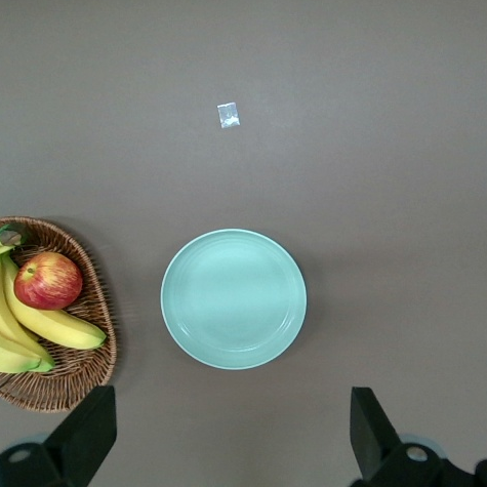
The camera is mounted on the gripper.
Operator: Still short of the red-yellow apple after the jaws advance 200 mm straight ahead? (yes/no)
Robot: yes
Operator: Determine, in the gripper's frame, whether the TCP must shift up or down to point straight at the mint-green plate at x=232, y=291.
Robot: It's down in the gripper's frame.
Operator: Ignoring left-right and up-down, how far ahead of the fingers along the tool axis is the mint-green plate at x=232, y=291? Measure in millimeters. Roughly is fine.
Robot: 392 mm in the pointing direction.
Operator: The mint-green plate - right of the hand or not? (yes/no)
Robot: no
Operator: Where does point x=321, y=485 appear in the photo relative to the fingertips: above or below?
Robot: In the photo, point x=321, y=485 is below the fingertips.
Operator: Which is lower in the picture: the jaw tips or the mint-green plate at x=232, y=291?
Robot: The jaw tips are lower in the picture.
